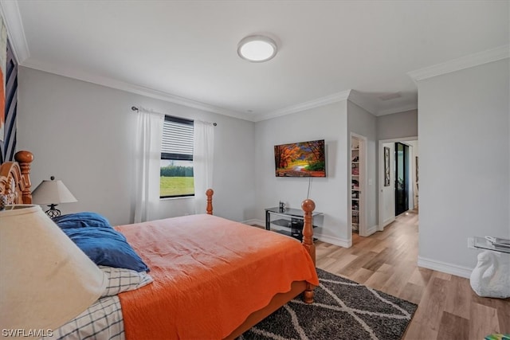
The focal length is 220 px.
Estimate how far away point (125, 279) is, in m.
1.216
